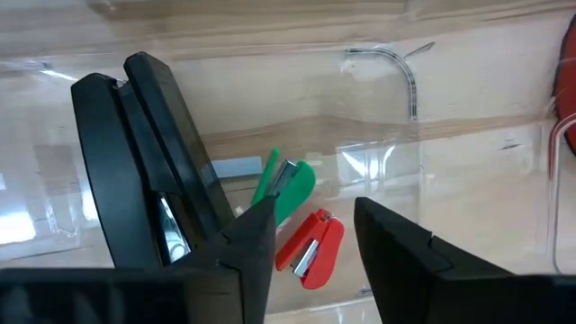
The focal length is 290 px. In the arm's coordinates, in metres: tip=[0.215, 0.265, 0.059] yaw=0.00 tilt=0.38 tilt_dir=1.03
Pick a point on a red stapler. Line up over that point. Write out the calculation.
Red stapler: at (309, 252)
Spot straight below the gripper: (296, 201)
Offset right in the picture ≈ 0.007 m
Offset up in the picture ≈ -0.027 m
Picture right, in the arm's axes = (cos(yaw), sin(yaw)) = (cos(0.00), sin(0.00)) = (1.000, 0.000)
Picture up, in the arm's axes = (-sin(yaw), cos(yaw)) = (0.000, 1.000)
Move = offset right · picture right + offset up · picture up = 0.007 · (1.000, 0.000) + (-0.027) · (0.000, 1.000) = (0.007, -0.027) m
Target = tip + move = (0.215, 0.265) + (0.007, -0.027) = (0.222, 0.238) m
Length of the move = √(0.007² + (-0.027)²) = 0.028 m
Lined up before the move (within 0.02 m)? 0.028 ≥ 0.02, so no
